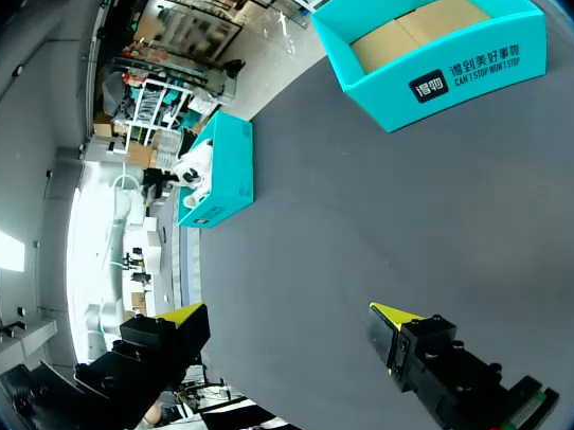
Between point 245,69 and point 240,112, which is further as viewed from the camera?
point 245,69

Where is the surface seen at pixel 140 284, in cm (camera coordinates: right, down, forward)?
(-297.1, 136.0, 362.5)

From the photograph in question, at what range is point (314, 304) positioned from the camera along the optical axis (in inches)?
17.02

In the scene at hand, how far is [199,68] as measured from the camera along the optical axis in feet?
8.759

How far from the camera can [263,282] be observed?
57.3 cm

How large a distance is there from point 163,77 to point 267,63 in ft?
5.113

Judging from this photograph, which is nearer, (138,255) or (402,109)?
(402,109)

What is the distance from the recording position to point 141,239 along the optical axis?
351.4 centimetres

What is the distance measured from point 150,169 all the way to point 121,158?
466.1cm

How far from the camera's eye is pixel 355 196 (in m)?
0.395

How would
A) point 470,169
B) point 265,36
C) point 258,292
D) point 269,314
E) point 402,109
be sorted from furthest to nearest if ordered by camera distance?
point 265,36
point 258,292
point 269,314
point 402,109
point 470,169

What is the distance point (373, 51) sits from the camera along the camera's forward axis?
1.234ft

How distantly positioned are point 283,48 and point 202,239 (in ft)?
8.216

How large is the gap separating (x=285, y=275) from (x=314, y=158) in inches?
10.96

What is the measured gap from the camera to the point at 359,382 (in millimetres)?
314

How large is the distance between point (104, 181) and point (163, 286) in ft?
4.628

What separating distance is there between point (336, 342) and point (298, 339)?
0.109 metres

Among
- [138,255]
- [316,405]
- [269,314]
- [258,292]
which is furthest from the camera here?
[138,255]

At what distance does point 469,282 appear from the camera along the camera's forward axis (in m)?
0.222

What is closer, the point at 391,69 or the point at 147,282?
the point at 391,69

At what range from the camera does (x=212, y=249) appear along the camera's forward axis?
84.9cm

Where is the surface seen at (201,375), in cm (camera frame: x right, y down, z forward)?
(-87.7, 161.5, 170.4)

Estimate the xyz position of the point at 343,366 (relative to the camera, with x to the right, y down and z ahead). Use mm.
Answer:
(110, 294, 349)
